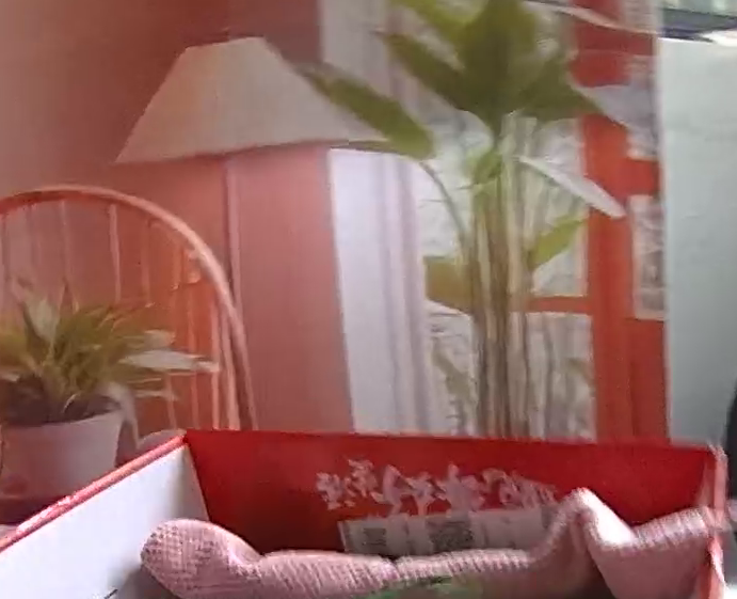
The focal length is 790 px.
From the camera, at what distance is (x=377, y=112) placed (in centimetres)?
84.9

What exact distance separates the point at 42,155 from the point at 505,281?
530mm

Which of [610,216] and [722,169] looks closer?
[610,216]

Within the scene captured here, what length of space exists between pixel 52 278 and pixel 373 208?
0.354m

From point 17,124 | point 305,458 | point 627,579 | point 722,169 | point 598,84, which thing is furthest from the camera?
point 722,169

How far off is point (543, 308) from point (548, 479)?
1.761ft

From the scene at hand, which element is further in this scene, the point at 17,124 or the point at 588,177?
the point at 588,177

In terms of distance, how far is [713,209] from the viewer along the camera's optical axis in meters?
1.256

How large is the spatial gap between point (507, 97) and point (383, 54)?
14.4cm

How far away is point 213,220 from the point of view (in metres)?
0.842

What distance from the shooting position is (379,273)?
870mm

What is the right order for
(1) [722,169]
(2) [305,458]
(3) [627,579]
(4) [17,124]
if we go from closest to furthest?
1. (3) [627,579]
2. (2) [305,458]
3. (4) [17,124]
4. (1) [722,169]

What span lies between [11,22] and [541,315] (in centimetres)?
68.9

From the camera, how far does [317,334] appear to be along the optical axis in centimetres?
87.2

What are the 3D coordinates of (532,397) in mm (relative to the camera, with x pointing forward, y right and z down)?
(904, 189, 112)

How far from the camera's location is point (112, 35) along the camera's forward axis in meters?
0.801

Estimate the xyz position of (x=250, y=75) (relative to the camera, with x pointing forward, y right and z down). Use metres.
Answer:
(0.827, -0.130, -0.242)

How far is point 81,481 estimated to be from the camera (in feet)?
2.783

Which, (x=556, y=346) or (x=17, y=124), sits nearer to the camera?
(x=17, y=124)

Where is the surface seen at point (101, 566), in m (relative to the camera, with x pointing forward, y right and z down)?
(0.383, -0.142, 0.130)

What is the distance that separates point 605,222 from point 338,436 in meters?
0.574

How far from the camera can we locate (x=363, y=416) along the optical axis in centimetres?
88.6

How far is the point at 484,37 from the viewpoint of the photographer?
2.804 feet
